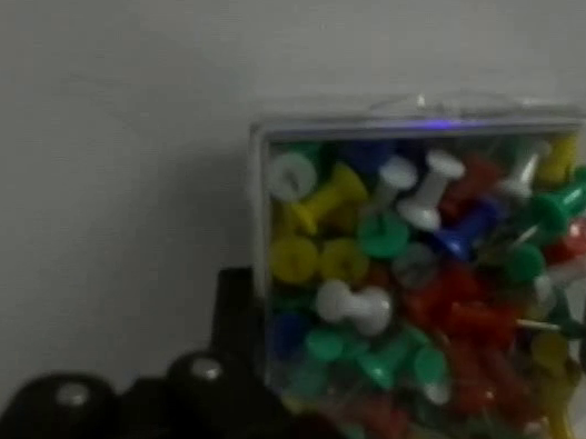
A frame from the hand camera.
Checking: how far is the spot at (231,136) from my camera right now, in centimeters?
16.6 cm

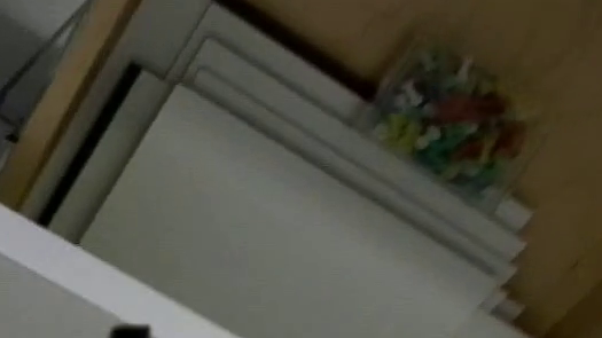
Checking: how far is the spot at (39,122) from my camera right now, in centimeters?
41.6 cm

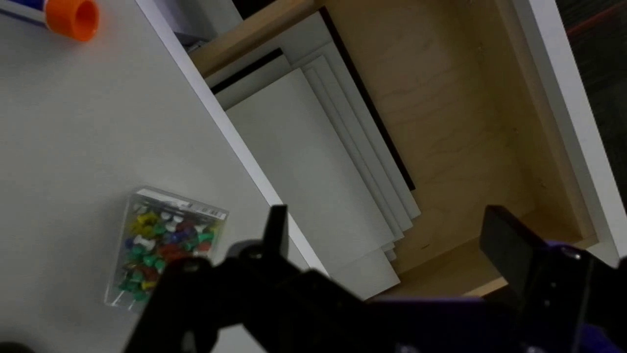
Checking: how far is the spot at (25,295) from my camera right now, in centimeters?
29.2 cm

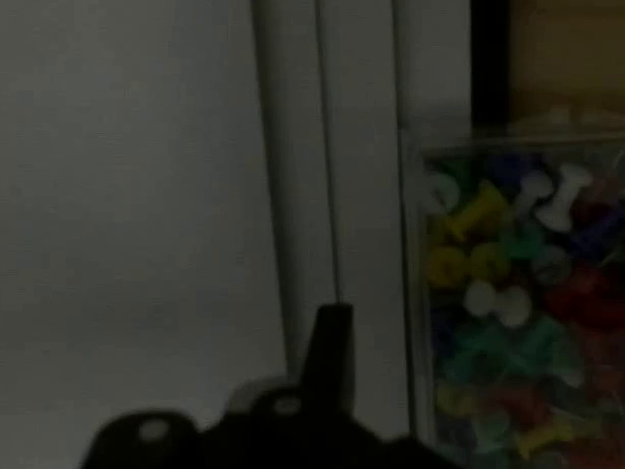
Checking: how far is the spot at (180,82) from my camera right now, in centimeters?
17.0 cm

